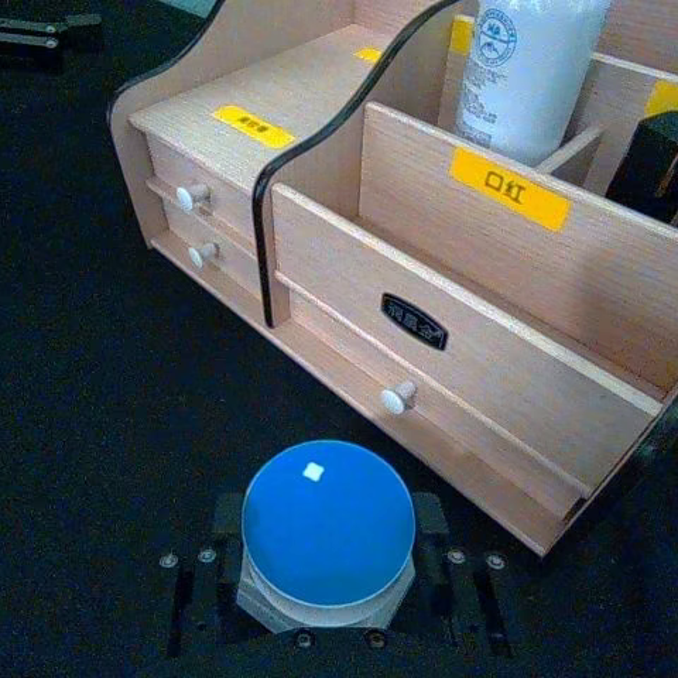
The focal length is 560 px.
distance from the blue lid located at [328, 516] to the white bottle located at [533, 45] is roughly 0.171m
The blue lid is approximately 0.047m in width.
